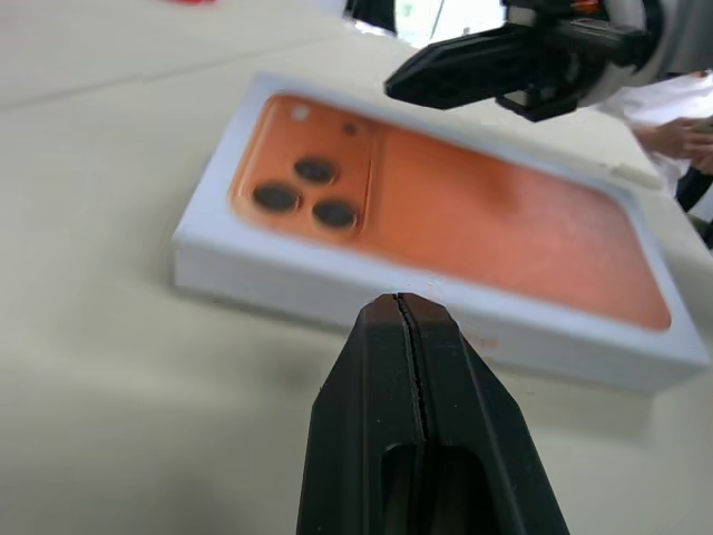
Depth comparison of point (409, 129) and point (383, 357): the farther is point (409, 129).
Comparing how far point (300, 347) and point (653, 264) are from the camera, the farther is point (653, 264).
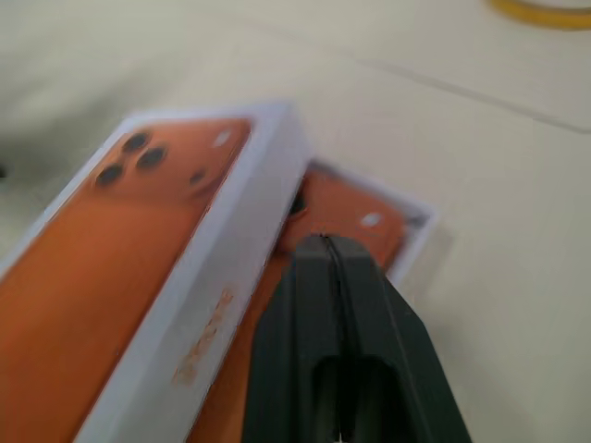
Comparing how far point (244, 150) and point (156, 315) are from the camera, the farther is point (244, 150).
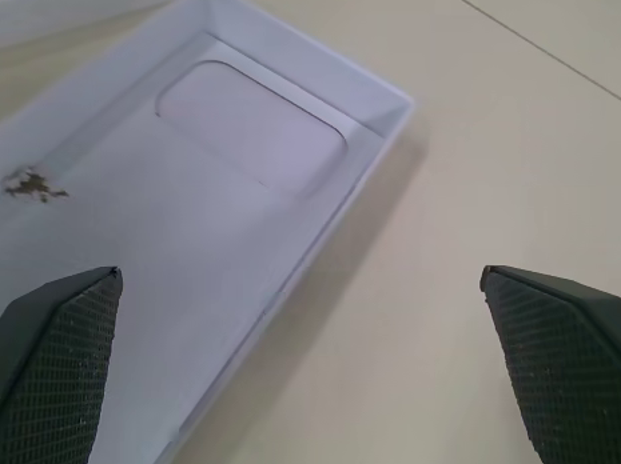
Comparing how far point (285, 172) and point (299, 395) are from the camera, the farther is point (285, 172).
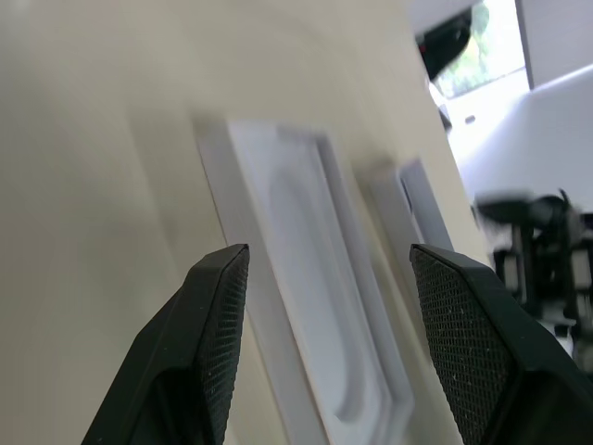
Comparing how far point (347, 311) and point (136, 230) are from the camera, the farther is point (347, 311).
